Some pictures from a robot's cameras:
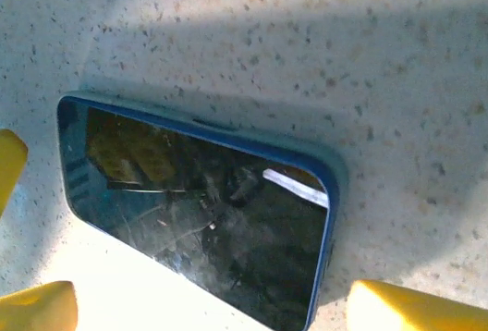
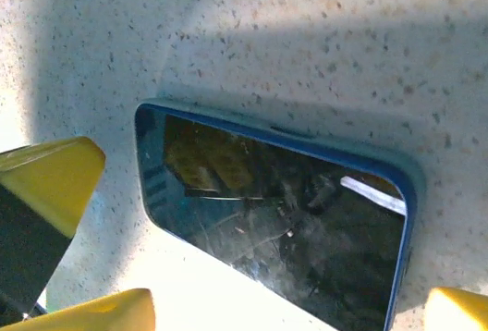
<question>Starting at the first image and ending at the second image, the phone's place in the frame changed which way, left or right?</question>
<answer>right</answer>
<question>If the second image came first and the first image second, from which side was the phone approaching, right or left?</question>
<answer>right</answer>
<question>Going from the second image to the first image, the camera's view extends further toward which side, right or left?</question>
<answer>right</answer>
